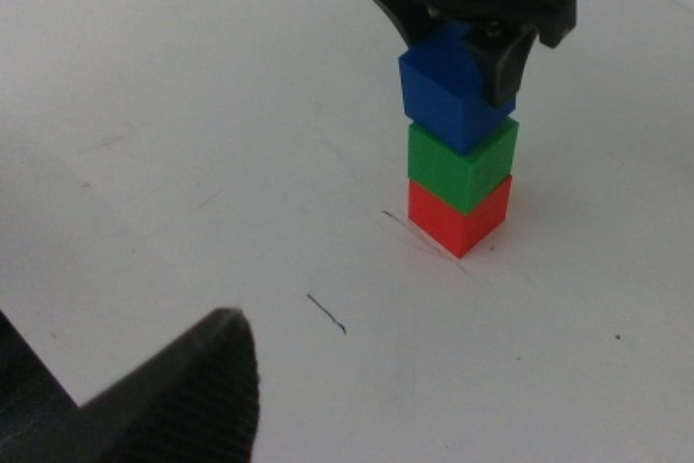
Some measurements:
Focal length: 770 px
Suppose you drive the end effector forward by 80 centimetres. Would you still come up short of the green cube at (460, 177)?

no

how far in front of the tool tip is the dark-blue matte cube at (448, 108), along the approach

31.3 centimetres ahead.

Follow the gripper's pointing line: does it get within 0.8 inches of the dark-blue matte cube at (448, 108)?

no

